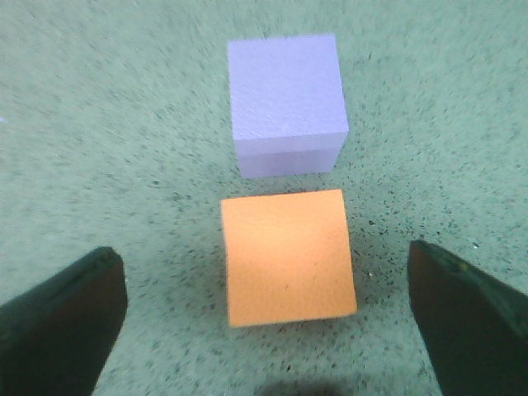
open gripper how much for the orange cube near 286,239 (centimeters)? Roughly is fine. 6 cm
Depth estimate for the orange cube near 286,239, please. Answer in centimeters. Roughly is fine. 19 cm
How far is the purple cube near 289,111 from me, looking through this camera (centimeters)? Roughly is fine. 21 cm
